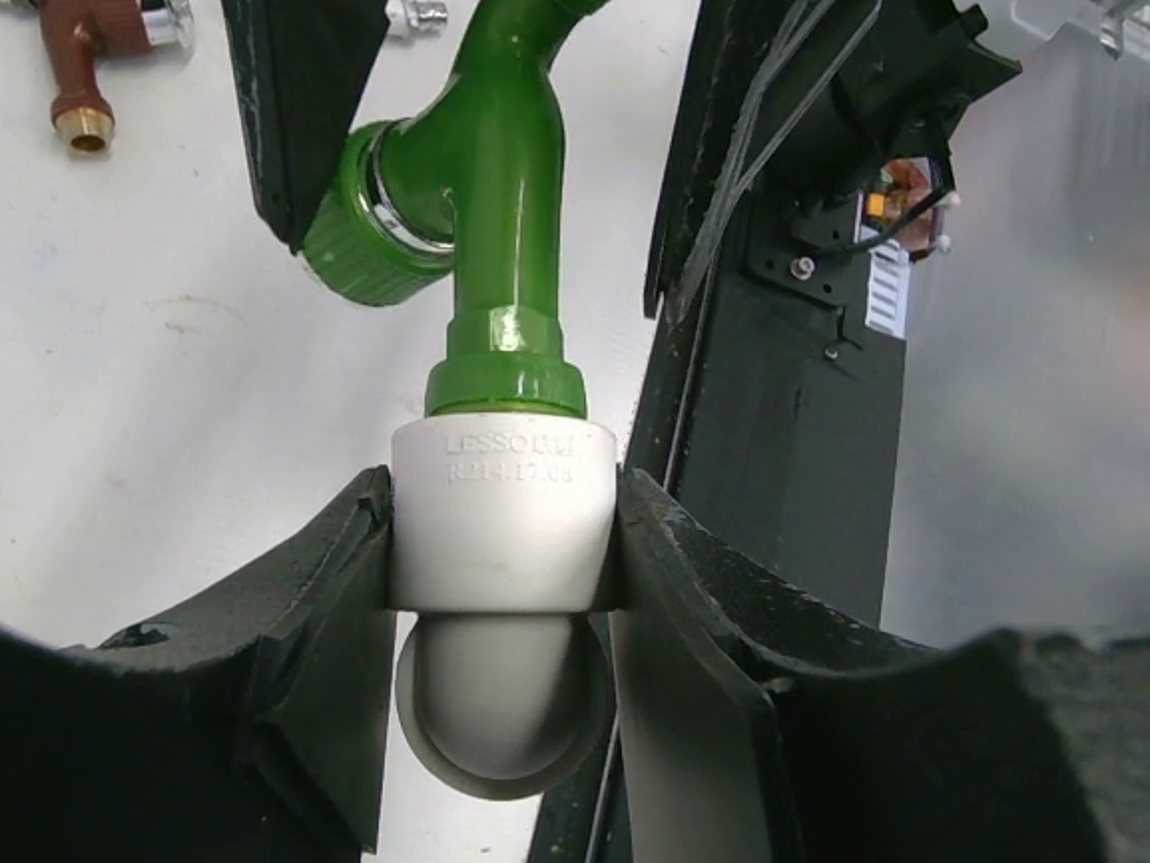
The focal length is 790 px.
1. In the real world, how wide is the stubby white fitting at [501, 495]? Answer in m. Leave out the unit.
0.031
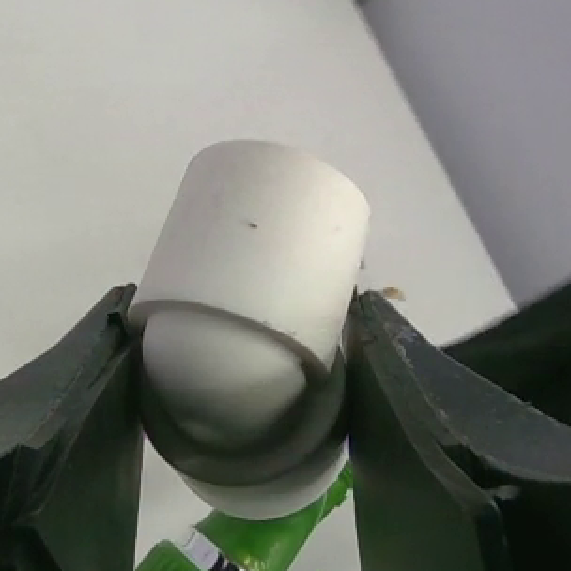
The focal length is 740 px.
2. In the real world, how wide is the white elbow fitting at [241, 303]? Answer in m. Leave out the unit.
0.035
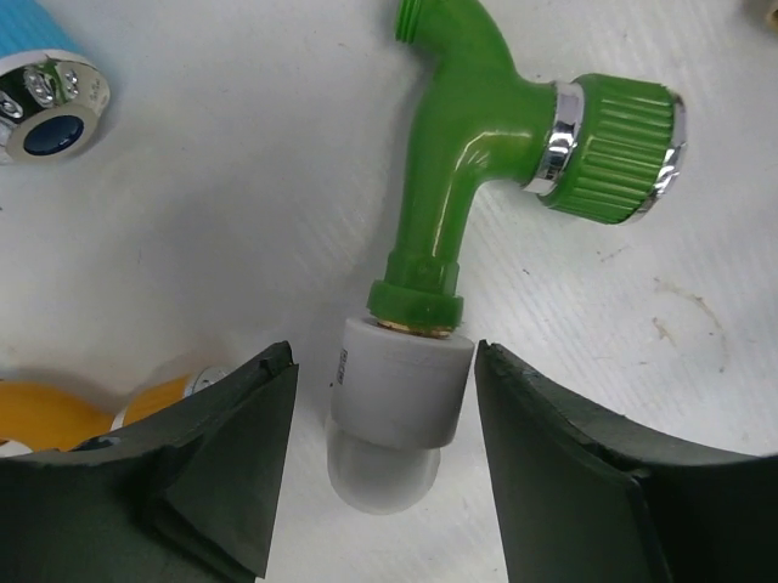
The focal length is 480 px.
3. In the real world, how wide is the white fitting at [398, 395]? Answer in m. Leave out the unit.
0.034
